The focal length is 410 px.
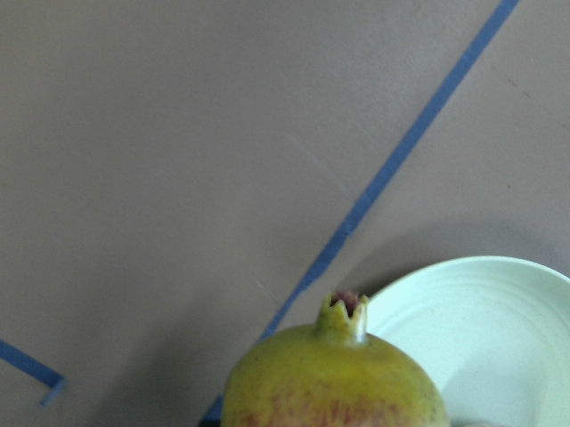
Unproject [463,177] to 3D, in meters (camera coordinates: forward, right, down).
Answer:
(0.274, 0.118, -0.023)

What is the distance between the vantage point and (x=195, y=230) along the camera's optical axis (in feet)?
0.839

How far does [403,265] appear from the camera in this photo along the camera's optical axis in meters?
0.272

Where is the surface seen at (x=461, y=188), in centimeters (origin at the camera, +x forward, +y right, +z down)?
(27.5, 11.7, -1.6)

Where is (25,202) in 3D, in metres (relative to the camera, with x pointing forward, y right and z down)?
(0.244, -0.155, -0.006)

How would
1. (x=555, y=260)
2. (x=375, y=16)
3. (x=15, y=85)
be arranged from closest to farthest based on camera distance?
(x=15, y=85) < (x=375, y=16) < (x=555, y=260)

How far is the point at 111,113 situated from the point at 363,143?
0.513 feet

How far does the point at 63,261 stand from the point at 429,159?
0.238 m

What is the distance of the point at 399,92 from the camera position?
267 millimetres

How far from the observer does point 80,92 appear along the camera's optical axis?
0.244 m

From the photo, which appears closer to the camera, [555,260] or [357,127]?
[357,127]

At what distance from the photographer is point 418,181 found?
271 millimetres

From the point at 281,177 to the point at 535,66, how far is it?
0.188 m

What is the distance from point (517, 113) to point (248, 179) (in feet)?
0.611

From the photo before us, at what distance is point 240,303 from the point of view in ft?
0.856

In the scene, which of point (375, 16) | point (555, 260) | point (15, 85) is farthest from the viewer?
point (555, 260)

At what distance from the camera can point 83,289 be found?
0.250m

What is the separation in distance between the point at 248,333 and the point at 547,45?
0.277m

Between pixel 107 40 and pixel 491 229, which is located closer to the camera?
pixel 107 40

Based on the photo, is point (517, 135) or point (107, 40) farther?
point (517, 135)

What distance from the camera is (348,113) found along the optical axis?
0.864ft

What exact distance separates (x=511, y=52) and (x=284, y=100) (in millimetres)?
157

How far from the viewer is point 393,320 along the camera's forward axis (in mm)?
264
